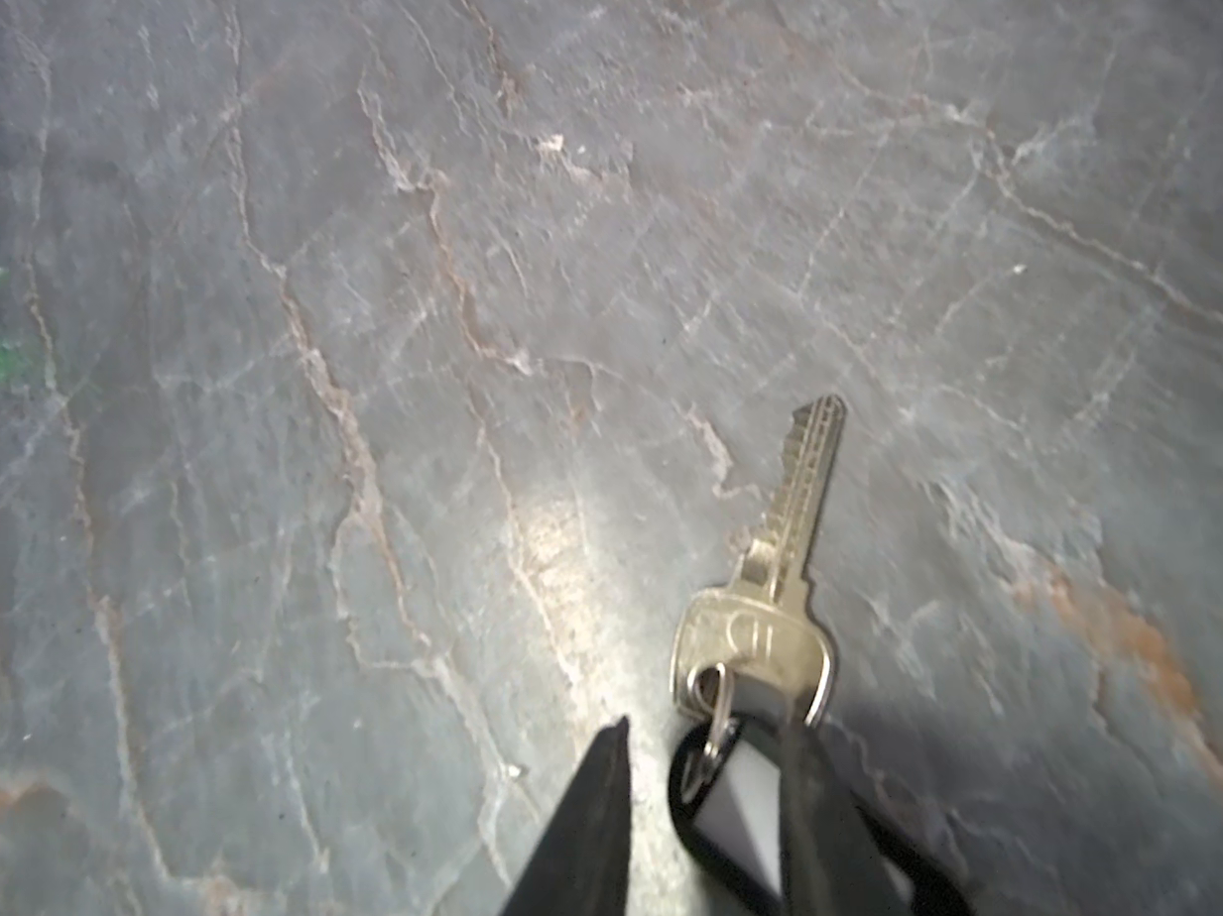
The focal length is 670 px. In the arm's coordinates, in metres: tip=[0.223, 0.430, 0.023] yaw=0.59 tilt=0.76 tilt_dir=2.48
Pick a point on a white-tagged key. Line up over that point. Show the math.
White-tagged key: at (747, 627)
Going straight down, the gripper lands at: (716, 742)
Error right in the image ≈ 0.005 m
Error up in the image ≈ 0.016 m
Image right, in the arm's axes = (cos(yaw), sin(yaw)) = (cos(0.59), sin(0.59)) = (0.831, 0.556)
Image up, in the arm's axes = (-sin(yaw), cos(yaw)) = (-0.556, 0.831)
Move = error right × image right + error up × image up = 0.005 × (0.831, 0.556) + 0.016 × (-0.556, 0.831) = (-0.005, 0.016) m
New position = tip + move = (0.223, 0.430) + (-0.005, 0.016) = (0.218, 0.446) m
Distance to move = √((-0.005)² + 0.016²) = 0.017 m
Lined up already (within 0.02 m)? 0.017 < 0.02, so yes
